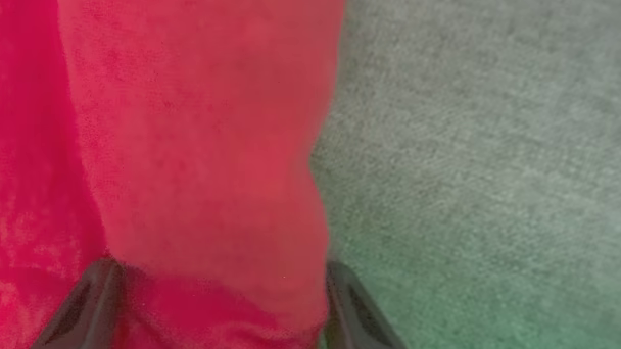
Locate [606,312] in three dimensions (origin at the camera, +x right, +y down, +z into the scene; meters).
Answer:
(0.052, 0.025, 0.097)

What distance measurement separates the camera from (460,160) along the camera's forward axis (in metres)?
0.104

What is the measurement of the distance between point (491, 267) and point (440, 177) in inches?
0.76

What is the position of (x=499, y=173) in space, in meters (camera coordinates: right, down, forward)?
(0.035, 0.000, 0.103)

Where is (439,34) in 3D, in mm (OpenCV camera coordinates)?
(24, -27, 108)

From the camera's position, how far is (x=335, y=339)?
9.2 centimetres

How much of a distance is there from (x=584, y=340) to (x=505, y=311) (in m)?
0.014

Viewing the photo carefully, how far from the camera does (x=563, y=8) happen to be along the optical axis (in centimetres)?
10.7

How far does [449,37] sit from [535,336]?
0.193 feet

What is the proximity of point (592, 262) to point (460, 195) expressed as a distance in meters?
0.025

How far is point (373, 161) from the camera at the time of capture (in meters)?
0.106

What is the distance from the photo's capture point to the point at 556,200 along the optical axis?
3.98 inches

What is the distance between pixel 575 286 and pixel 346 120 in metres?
0.052

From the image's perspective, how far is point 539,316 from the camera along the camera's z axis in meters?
0.098

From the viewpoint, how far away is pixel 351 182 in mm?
106

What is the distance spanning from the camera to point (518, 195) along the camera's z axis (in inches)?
4.01

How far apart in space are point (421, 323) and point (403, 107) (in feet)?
0.139

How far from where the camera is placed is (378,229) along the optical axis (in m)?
0.104
